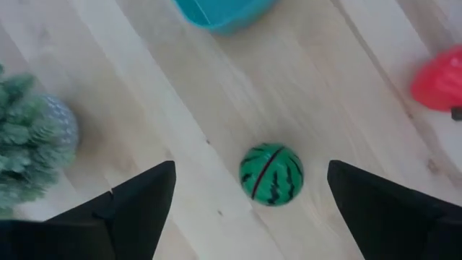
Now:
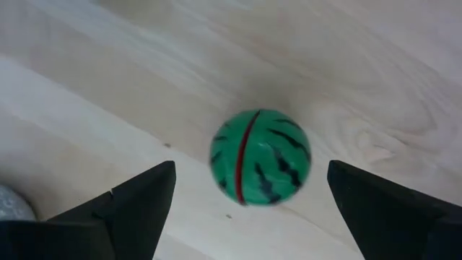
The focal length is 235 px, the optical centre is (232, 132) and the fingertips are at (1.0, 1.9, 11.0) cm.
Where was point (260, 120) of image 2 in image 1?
[284, 150]
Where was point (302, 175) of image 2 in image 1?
[295, 191]
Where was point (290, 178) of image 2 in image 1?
[290, 188]
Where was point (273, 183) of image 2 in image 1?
[280, 187]
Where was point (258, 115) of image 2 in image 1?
[284, 148]
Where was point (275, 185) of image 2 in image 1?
[279, 189]
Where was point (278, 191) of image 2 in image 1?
[280, 193]
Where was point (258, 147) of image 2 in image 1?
[277, 165]
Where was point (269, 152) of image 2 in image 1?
[283, 170]
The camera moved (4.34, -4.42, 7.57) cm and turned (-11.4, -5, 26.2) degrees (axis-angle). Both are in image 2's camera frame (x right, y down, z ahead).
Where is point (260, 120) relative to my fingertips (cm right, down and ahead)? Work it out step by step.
Match in image 1: (284, 150)
Lens distortion: small
With the camera's turn undone = (284, 150) rotated by (11.4, 5, -26.2) degrees = (298, 74)
Disparity in y = 74 - 120 = -46 px
Pixels from centre = 74 - 132 = -58 px
Depth = (focal length * move down - pixels from centre * move ahead) / disparity = (235 * (-4.42) - (-58) * 7.57) / (-46) = (-1038.7 - (-439.06)) / (-46) = -599.64 / (-46) = 13.0 cm
Right of the camera = (x - centre x) * depth / focal length = (260 - 232) * 13.0 / 235 = 1.5 cm
Down from the camera = (y - centre y) * depth / focal length = (120 - 132) * 13.0 / 235 = -0.7 cm
Offset = (right, down, depth) - fingertips = (1.5, -0.7, 13.0) - (1.0, 1.9, 11.0) = (0.5, -2.6, 2.0) cm
If I closed now, would that point be between the fingertips? no
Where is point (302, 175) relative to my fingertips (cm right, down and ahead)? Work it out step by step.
Match in image 1: (295, 191)
Lens distortion: small
With the camera's turn undone = (295, 191) rotated by (11.4, 5, -26.2) degrees = (325, 107)
Disparity in y = 107 - 175 = -68 px
Pixels from centre = 107 - 132 = -25 px
Depth = (focal length * move down - pixels from centre * move ahead) / disparity = (235 * (-4.42) - (-25) * 7.57) / (-68) = (-1038.7 - (-189.25)) / (-68) = -849.45 / (-68) = 12.5 cm
Right of the camera = (x - centre x) * depth / focal length = (302 - 232) * 12.5 / 235 = 3.7 cm
Down from the camera = (y - centre y) * depth / focal length = (175 - 132) * 12.5 / 235 = 2.3 cm
Offset = (right, down, depth) - fingertips = (3.7, 2.3, 12.5) - (1.0, 1.9, 11.0) = (2.7, 0.4, 1.5) cm
If I closed now, would that point be between the fingertips? maybe
